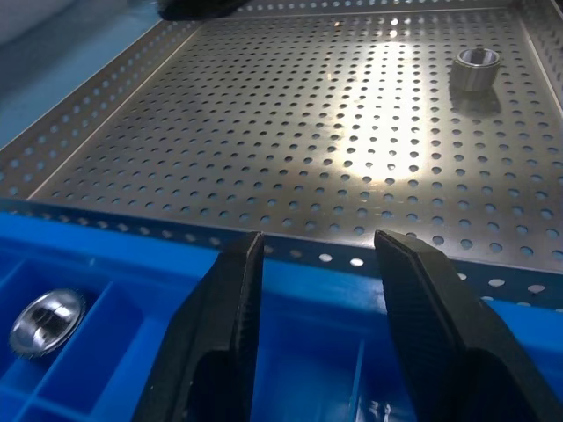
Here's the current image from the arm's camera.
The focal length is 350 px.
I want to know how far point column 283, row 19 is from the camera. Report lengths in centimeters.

45.5 centimetres

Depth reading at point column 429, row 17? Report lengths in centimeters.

39.7 centimetres

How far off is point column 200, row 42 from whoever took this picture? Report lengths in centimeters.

44.5 centimetres

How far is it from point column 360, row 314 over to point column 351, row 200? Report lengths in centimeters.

12.7 centimetres

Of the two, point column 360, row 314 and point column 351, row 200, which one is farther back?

point column 351, row 200

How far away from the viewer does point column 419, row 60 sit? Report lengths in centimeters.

33.7 centimetres

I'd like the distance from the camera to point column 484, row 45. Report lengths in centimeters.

33.6 centimetres

